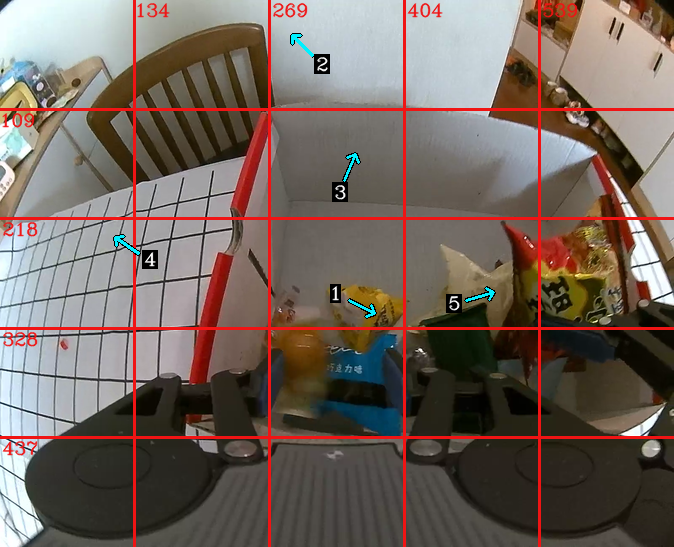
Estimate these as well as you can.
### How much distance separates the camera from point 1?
It's roughly 0.204 m from the lens.

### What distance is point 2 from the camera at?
I'd estimate 0.671 m.

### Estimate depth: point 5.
Roughly 0.181 m from the viewpoint.

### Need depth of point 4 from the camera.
About 0.292 m.

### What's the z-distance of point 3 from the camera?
The camera is 0.234 m from point 3.

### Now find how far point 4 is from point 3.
The distance is about 0.274 m.

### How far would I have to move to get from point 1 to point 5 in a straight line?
Just about 0.079 m.

